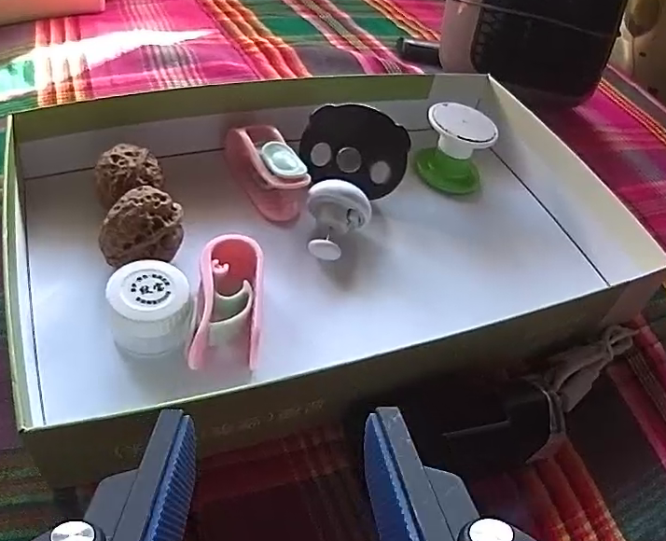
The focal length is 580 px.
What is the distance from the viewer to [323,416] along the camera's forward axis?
0.16 metres

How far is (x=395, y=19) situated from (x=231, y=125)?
0.25 meters

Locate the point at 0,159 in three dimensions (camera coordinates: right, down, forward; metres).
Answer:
(-0.152, -0.052, 0.229)

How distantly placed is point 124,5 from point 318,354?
1.071 ft

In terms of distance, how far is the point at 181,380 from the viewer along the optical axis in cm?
17.1

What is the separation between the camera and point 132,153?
0.679 ft

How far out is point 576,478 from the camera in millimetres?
174

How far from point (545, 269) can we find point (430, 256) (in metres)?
0.06

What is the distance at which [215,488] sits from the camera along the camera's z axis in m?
0.15

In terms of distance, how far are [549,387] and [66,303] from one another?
0.558 ft

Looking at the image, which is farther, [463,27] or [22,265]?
[463,27]

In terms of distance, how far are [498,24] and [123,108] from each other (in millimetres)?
223

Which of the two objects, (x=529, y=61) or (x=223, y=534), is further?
(x=529, y=61)

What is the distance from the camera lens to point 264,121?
0.25 metres

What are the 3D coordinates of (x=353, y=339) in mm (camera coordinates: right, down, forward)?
(7, 24, 196)

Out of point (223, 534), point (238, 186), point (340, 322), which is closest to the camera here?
point (223, 534)

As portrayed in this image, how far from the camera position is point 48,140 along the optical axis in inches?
8.33

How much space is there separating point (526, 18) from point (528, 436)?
0.26 metres

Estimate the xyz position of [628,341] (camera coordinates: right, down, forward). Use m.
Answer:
(0.123, 0.029, 0.215)

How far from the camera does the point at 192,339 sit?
0.18m

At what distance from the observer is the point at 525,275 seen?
23.7 cm

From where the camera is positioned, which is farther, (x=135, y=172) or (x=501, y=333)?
(x=135, y=172)

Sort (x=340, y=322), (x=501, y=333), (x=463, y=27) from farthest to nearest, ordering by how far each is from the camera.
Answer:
1. (x=463, y=27)
2. (x=340, y=322)
3. (x=501, y=333)
